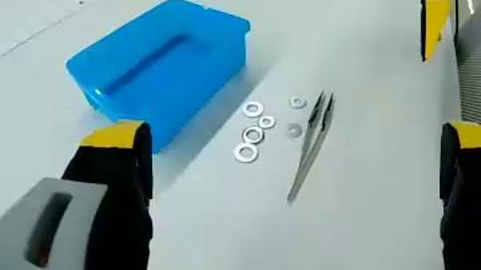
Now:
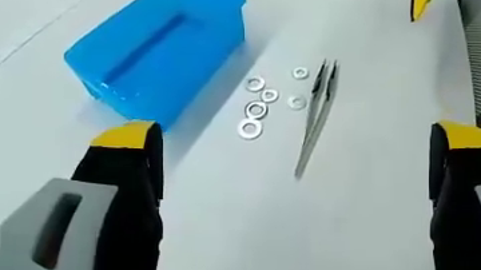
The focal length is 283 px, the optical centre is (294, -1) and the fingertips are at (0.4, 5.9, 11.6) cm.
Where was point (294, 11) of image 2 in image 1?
[294, 38]
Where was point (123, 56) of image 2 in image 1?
[124, 70]
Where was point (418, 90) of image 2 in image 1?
[412, 125]
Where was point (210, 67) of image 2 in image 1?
[210, 89]
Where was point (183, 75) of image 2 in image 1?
[185, 96]
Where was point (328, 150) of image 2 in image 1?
[322, 176]
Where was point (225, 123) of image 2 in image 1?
[222, 145]
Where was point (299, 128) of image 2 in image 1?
[294, 156]
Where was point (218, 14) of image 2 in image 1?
[221, 38]
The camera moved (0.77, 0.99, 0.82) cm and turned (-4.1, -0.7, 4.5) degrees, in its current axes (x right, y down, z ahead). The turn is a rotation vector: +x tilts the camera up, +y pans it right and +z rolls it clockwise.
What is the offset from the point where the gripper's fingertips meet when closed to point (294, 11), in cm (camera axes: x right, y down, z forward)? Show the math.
In image 1: (294, 38)
Lens distortion: small
Corrected for the turn = (294, 38) rotated by (4.1, 0.7, -4.5) degrees = (300, 17)
Parallax in x = 300 - 294 = 6 px, too small to triangulate
Estimated depth ≈ 35.0 cm
Right of the camera = (x - centre x) · depth / focal length = (294 - 294) · 35.0 / 283 = 0.0 cm
Down from the camera = (y - centre y) · depth / focal length = (11 - (-1)) · 35.0 / 283 = 1.5 cm
From the fingertips = (right, down, depth) - fingertips = (0.0, 1.5, 35.0) - (0.4, 5.9, 11.6) = (-0.4, -4.4, 23.4) cm
Would closing now pinch that exact spot? no
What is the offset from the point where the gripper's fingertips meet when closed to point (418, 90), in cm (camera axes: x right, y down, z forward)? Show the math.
In image 1: (412, 125)
Lens distortion: too large to triangulate
Estimated depth ≈ 23.0 cm
Right of the camera ≈ 11.3 cm
Down from the camera ≈ 8.3 cm
From the fingertips = (right, down, depth) - fingertips = (11.3, 8.3, 23.0) - (0.4, 5.9, 11.6) = (10.9, 2.4, 11.4) cm
Would closing now pinch that exact spot? no
